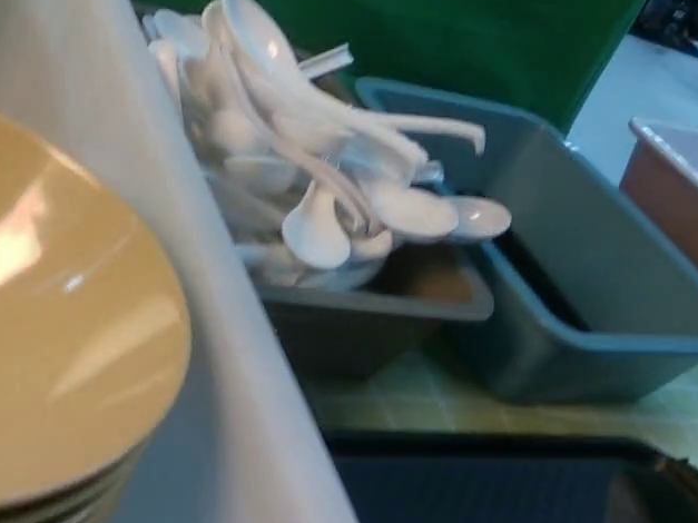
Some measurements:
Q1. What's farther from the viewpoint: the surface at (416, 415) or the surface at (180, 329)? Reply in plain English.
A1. The farther one is the surface at (416, 415).

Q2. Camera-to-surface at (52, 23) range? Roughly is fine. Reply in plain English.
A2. Close to 24 inches.

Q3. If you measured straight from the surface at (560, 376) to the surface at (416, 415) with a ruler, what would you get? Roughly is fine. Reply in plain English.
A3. Straight line: 5 inches.

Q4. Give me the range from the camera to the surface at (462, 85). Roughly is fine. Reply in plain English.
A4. About 36 inches.

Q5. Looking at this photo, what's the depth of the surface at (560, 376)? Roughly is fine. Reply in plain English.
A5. Looks like 27 inches.

